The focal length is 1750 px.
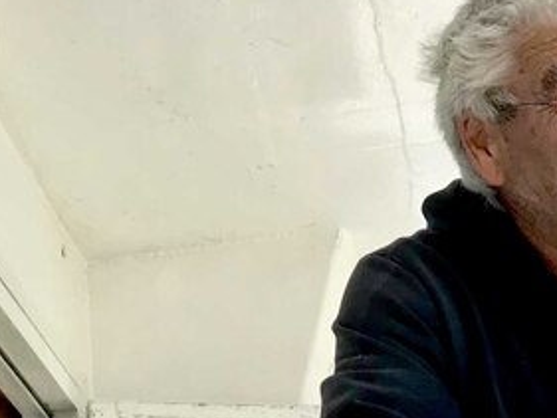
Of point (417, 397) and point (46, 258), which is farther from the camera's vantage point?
point (46, 258)

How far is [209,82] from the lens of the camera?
11.0 ft

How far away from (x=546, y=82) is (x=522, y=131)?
0.19ft

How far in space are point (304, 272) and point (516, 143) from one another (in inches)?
87.5

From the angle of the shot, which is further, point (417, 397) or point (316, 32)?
point (316, 32)

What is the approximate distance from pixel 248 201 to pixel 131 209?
253 millimetres

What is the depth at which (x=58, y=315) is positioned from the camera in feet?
12.0

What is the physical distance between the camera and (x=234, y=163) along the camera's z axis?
364cm

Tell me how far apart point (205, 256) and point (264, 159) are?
396mm

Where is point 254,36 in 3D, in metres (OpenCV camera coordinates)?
(-0.04, -0.32, 3.23)

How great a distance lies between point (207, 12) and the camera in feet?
10.3

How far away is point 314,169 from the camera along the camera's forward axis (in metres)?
3.68

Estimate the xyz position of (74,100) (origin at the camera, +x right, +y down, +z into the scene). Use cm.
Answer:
(-39, -21, 337)

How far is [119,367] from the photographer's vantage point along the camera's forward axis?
12.6ft

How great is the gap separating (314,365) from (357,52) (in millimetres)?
839

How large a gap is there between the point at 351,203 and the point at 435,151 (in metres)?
0.25

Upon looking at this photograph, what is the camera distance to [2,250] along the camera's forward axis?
327cm

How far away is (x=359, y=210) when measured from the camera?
3.86m

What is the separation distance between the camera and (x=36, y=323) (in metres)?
3.43

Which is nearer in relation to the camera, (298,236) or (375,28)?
(375,28)

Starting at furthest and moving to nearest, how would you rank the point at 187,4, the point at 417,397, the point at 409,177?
1. the point at 409,177
2. the point at 187,4
3. the point at 417,397

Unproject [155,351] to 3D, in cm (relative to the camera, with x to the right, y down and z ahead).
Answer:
(-27, 31, 386)

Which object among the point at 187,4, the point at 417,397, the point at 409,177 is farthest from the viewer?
the point at 409,177
